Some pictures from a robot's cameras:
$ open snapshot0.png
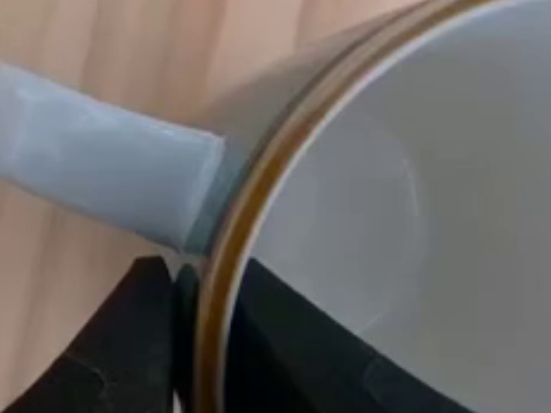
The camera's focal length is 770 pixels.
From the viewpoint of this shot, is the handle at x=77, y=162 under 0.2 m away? Yes.
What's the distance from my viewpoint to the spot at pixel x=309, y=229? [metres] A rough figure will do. 0.16 m.
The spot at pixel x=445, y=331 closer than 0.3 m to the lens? Yes.
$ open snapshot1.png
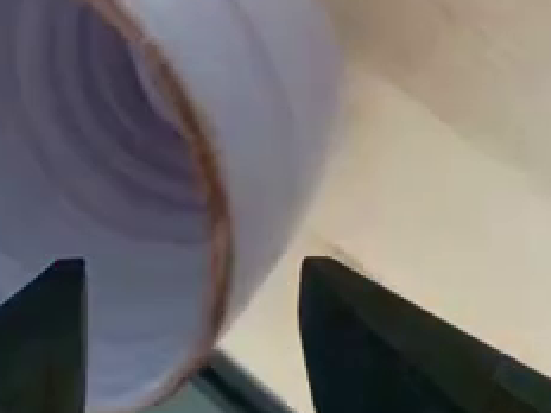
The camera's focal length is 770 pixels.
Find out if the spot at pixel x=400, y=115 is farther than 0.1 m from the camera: Yes.
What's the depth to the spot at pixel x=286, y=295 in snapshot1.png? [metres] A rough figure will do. 0.23 m.
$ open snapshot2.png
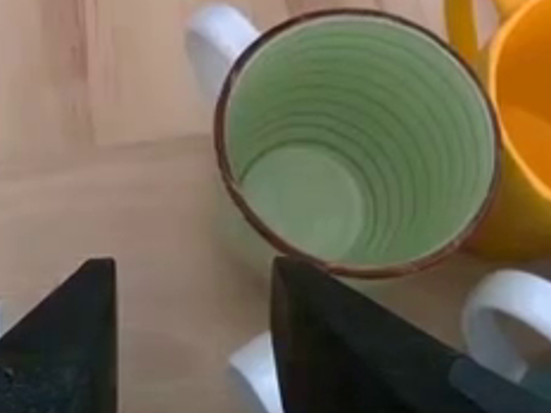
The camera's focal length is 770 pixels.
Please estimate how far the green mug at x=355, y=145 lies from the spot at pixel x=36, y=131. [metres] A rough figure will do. 0.16 m.
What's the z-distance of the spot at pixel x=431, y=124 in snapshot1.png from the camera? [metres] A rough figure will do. 0.19 m.
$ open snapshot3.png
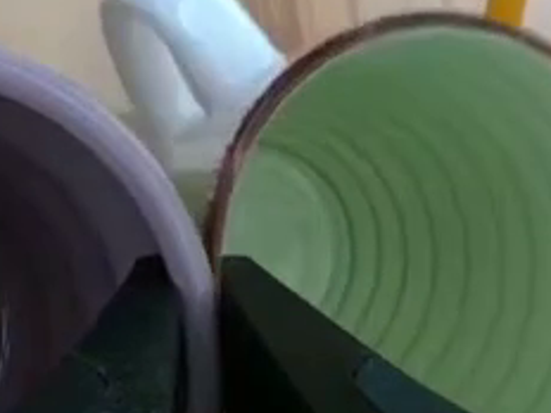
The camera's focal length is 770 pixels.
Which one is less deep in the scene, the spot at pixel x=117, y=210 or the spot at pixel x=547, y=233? The spot at pixel x=117, y=210.
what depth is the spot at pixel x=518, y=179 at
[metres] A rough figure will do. 0.16 m.
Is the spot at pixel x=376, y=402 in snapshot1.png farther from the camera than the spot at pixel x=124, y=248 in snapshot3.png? No.
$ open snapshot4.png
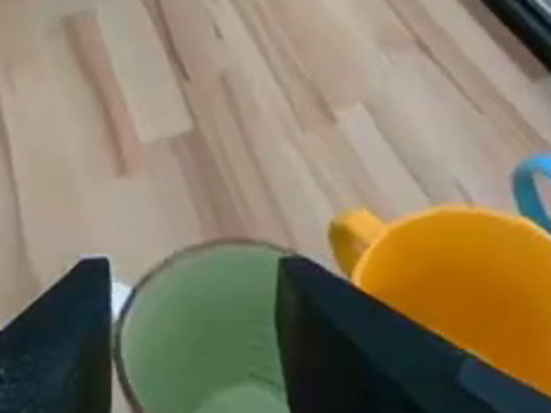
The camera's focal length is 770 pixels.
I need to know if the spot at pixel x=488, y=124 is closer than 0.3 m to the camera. No.
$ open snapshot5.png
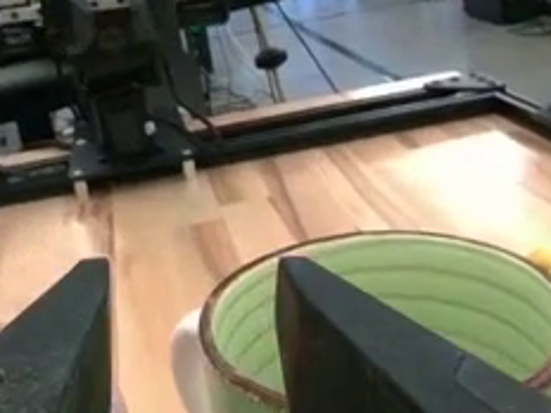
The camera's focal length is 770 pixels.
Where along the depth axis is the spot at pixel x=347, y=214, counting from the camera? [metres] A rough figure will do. 0.63 m.
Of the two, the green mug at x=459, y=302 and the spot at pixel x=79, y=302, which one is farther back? The green mug at x=459, y=302.
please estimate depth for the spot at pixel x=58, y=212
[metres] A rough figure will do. 0.71 m.
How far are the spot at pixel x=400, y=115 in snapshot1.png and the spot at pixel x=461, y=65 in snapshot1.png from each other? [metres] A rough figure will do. 0.02 m.
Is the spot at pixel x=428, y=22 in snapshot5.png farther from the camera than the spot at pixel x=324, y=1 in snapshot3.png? Yes.
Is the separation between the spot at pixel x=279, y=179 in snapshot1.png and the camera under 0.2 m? Yes.
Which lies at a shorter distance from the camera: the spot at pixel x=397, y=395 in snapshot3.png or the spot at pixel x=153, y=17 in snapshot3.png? The spot at pixel x=397, y=395 in snapshot3.png.
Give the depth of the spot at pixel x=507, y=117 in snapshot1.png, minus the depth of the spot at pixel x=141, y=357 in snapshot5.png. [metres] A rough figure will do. -0.28 m.
